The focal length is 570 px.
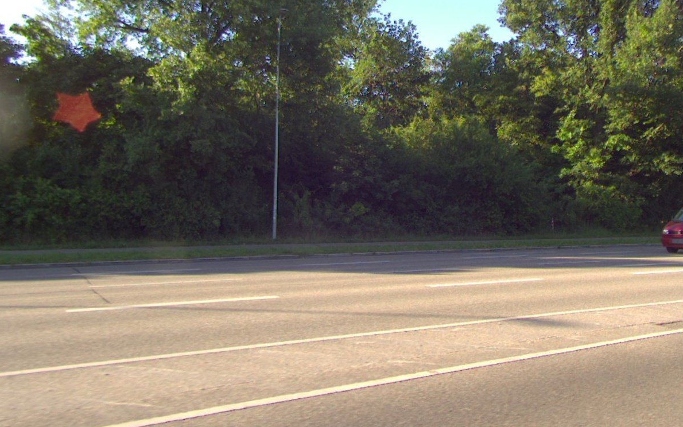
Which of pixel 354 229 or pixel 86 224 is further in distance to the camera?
pixel 354 229

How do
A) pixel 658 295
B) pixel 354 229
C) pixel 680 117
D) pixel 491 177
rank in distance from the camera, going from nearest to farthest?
1. pixel 658 295
2. pixel 354 229
3. pixel 491 177
4. pixel 680 117

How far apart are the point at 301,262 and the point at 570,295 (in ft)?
24.8

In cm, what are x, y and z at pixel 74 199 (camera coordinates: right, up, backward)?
(-1035, 53, -2230)

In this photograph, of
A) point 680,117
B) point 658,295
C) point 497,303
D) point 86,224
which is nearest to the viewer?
point 497,303

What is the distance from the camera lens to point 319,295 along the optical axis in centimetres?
885

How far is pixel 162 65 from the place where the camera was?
2307 cm

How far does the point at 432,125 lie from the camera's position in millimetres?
35346

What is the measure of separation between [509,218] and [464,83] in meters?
15.3

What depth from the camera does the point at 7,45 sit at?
2482 centimetres

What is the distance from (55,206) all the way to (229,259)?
391 inches

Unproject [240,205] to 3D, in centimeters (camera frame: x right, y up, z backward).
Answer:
(-457, 37, -2579)

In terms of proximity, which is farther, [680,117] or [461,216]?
[680,117]

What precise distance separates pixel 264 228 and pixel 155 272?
45.5 ft

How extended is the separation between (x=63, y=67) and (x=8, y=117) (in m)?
4.37

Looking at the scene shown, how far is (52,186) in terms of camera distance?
21750 mm

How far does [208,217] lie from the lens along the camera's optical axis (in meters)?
24.7

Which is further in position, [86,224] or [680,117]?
[680,117]

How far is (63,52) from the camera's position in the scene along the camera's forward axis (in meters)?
24.9

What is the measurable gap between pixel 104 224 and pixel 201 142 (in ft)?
17.5

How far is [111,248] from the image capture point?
60.4 feet

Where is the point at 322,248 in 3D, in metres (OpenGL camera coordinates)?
(-0.68, -1.27, -21.19)

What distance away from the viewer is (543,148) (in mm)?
39496
